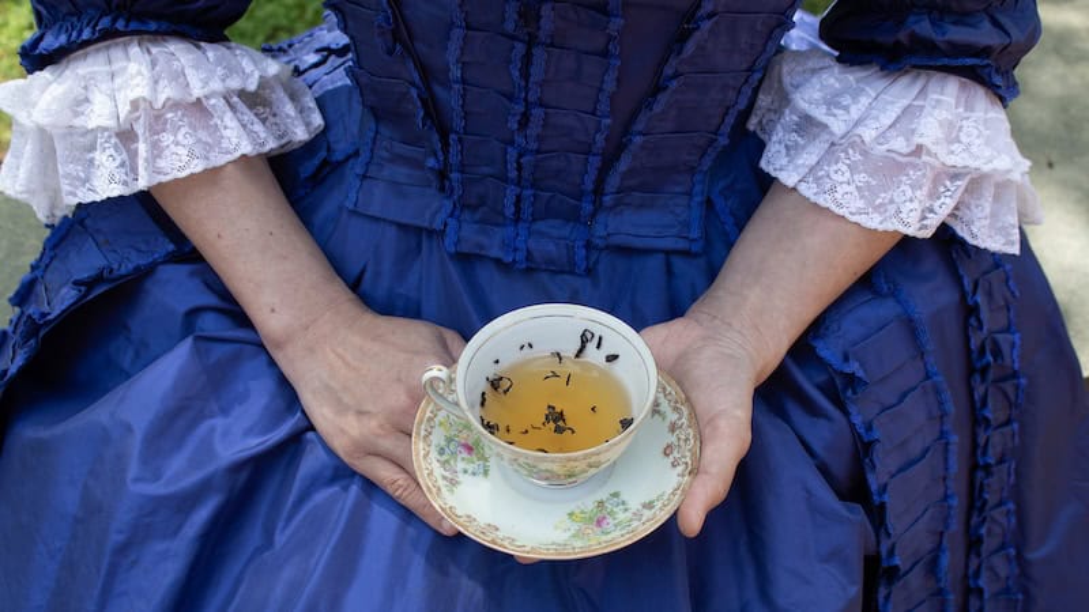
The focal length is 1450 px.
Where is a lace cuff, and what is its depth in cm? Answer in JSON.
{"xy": [896, 148], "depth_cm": 77.6}
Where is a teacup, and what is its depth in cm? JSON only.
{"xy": [564, 344], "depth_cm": 73.4}
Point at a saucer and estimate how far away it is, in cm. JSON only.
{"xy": [562, 509], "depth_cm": 71.8}
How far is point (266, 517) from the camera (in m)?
0.760
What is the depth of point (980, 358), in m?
0.830
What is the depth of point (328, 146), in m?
0.875
